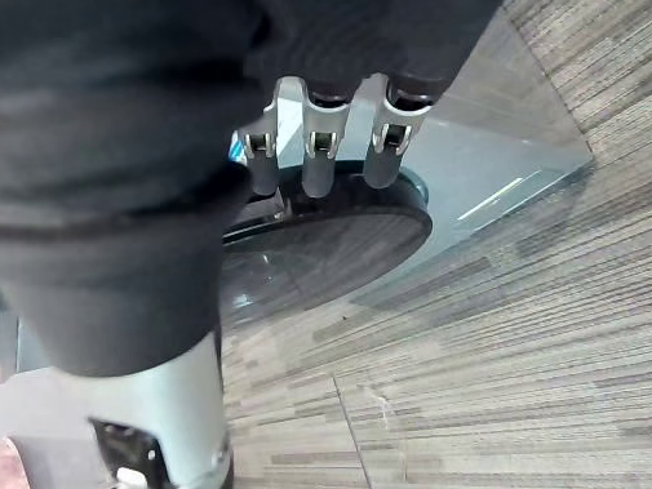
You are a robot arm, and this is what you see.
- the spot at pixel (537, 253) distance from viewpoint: 59.7 cm
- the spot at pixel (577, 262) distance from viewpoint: 55.9 cm
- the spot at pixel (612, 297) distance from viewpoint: 53.3 cm
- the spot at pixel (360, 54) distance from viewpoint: 7.3 cm
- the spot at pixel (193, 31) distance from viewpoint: 4.4 cm
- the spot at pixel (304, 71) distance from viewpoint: 7.3 cm
